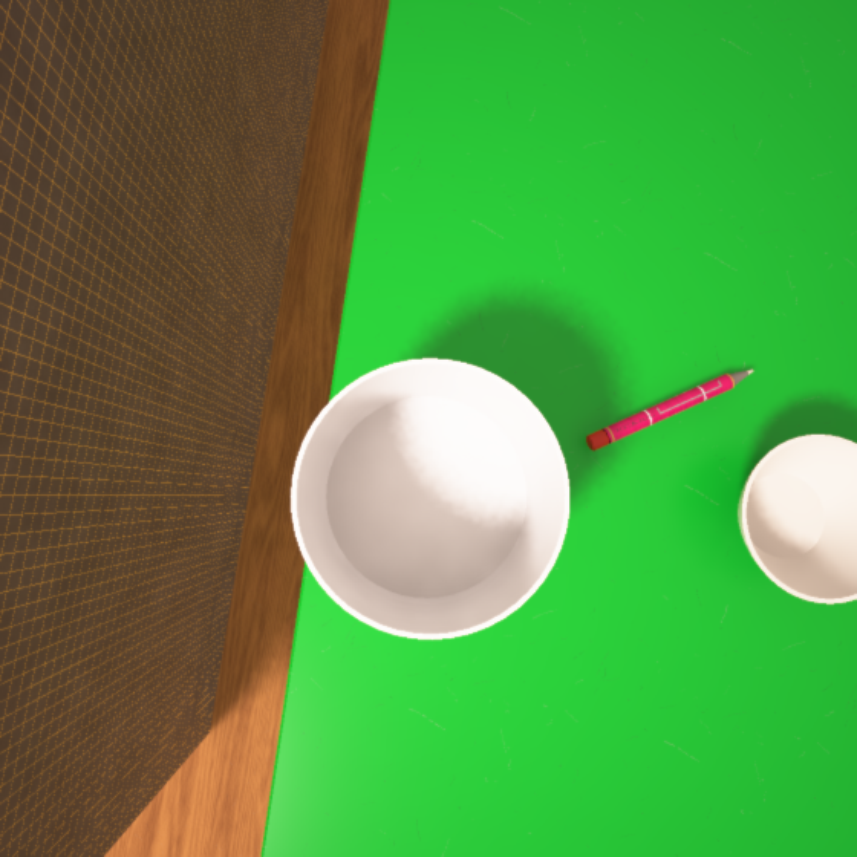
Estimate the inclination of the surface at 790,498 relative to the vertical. 90°
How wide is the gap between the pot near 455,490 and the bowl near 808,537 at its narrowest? 4.4 inches
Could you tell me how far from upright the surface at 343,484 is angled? 90°
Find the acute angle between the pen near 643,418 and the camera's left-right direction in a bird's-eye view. 24°
